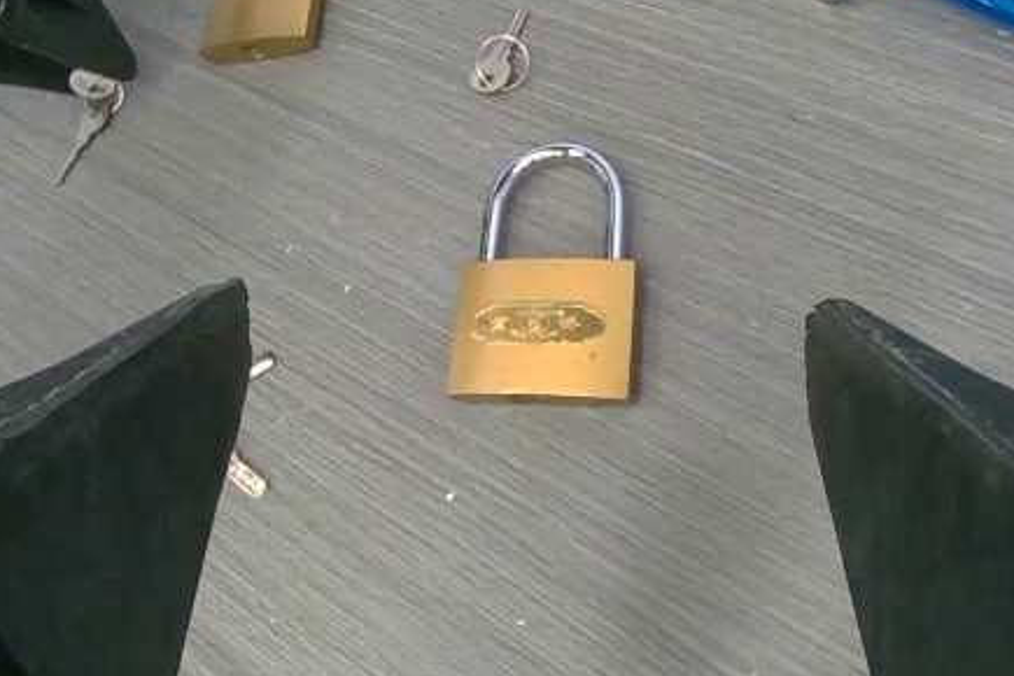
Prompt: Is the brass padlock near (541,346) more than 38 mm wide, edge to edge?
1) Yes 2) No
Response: 1

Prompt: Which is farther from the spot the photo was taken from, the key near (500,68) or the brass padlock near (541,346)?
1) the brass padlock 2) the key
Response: 2

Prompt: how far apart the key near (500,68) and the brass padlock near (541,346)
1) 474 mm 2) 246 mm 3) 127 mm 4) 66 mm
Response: 3

